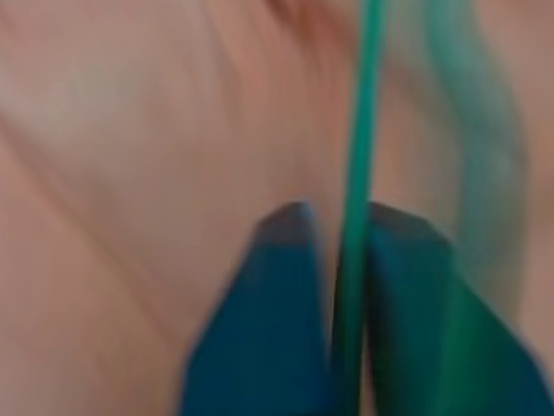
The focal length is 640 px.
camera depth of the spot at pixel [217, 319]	7.5 centimetres
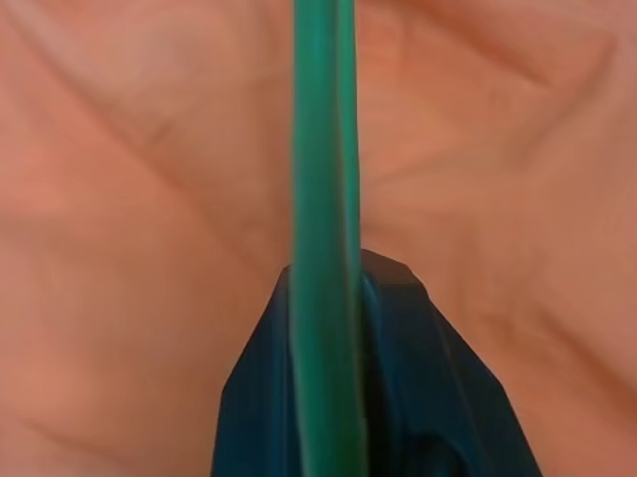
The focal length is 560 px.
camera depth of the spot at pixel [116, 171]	13.8 centimetres
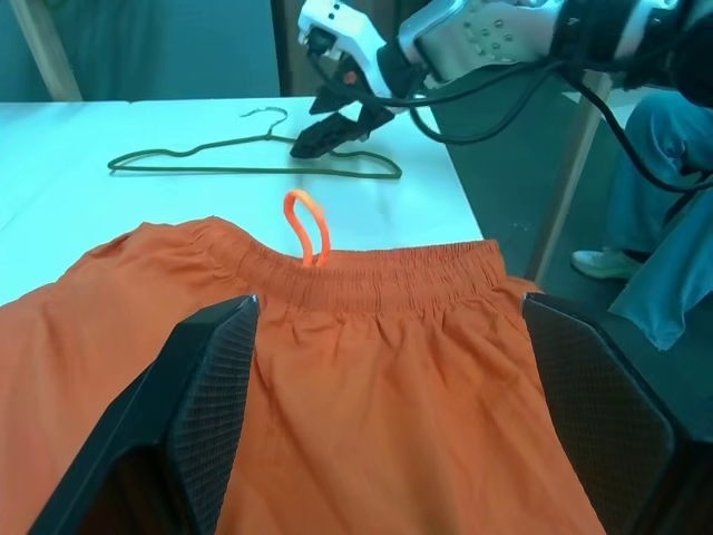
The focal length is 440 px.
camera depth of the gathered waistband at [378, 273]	26.5 centimetres
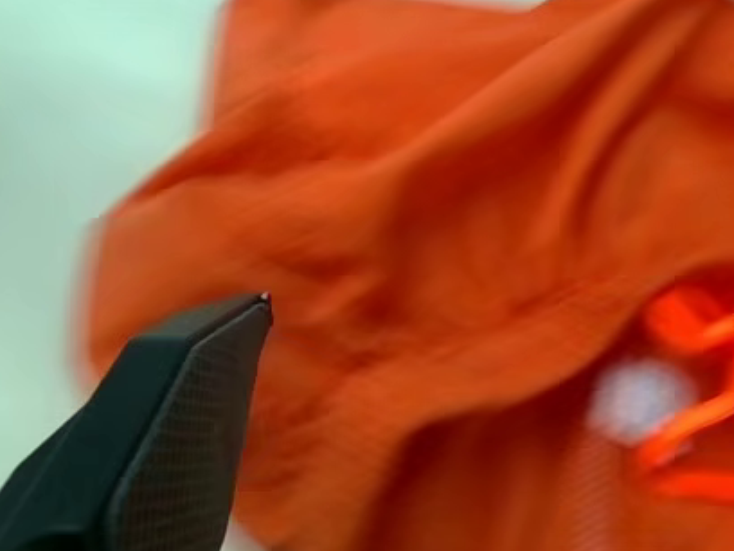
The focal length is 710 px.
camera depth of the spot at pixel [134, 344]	7.9 centimetres
